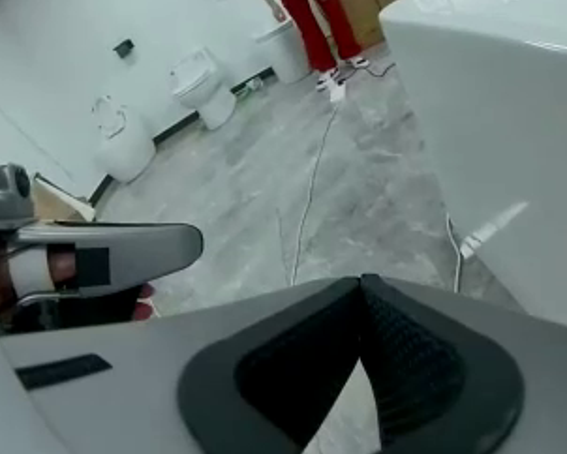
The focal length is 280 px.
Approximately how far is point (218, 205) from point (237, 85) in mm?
1825

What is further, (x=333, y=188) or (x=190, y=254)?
(x=333, y=188)

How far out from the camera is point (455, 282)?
588mm

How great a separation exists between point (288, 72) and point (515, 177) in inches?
86.69

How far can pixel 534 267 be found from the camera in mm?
323

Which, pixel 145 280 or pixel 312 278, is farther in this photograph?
pixel 312 278

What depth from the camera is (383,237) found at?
78.2 centimetres

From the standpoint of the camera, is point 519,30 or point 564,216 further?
point 564,216

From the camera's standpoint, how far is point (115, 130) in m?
2.56

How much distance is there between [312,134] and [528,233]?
4.001 ft

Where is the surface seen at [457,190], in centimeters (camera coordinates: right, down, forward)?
(32.9, -5.6, 47.7)

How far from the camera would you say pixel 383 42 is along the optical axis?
1743 mm

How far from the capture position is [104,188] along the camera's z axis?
3006mm

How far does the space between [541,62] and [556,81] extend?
0.02m

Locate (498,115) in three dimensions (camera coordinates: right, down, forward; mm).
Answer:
(204, -98, 205)

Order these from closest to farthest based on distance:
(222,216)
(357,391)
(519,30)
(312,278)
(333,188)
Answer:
(519,30) → (357,391) → (312,278) → (333,188) → (222,216)

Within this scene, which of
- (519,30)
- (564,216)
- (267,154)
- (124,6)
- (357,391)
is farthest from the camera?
(124,6)

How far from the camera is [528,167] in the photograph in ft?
0.68

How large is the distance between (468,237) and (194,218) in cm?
125.8

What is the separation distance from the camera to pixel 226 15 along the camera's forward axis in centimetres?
223.3

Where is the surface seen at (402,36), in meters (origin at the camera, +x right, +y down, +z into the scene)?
(0.153, -0.254, 0.299)

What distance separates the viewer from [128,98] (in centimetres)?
272.7

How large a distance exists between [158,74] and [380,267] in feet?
9.44
